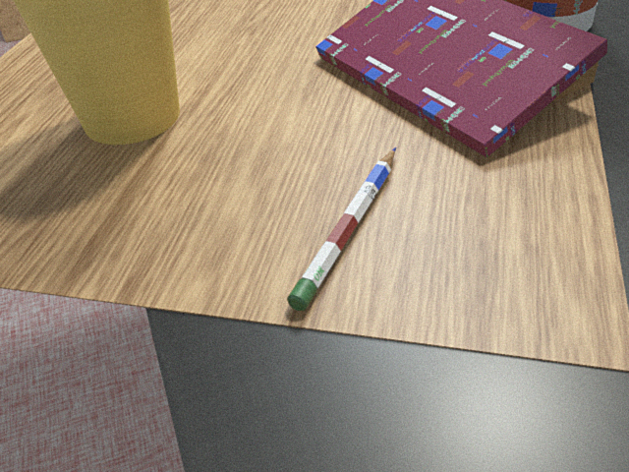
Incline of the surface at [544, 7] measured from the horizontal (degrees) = 90
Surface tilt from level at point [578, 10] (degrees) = 89
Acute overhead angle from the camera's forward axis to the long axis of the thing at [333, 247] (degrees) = 29
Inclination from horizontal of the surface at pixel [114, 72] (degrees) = 83
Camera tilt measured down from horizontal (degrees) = 42
